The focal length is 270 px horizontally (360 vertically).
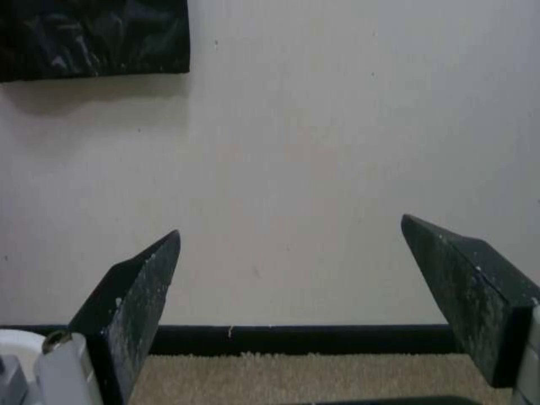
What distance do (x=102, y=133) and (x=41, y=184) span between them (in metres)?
0.129

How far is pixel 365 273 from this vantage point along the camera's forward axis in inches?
20.96

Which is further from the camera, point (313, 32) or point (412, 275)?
point (412, 275)

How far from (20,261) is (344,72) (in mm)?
616

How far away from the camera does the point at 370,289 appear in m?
0.546

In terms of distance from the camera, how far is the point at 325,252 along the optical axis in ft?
1.689

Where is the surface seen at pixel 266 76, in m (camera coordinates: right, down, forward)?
(-0.006, -0.145, 0.407)

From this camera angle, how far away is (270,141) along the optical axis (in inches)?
17.34

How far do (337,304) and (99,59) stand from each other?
0.514 metres

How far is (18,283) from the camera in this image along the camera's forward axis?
1.665ft

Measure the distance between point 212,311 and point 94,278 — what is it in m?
0.227

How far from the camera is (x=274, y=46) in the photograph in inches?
15.50

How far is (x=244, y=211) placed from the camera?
1.580 feet

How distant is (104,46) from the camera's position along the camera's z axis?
1.202ft

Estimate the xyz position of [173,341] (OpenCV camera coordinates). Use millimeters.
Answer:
(-203, 213, 571)

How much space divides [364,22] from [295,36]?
9.9 cm

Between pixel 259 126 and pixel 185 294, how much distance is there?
0.291 m

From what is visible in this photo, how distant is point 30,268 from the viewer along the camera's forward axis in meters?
0.499

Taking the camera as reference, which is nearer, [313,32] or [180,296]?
[313,32]

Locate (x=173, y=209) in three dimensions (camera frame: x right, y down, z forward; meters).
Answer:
(-0.168, 0.005, 0.476)
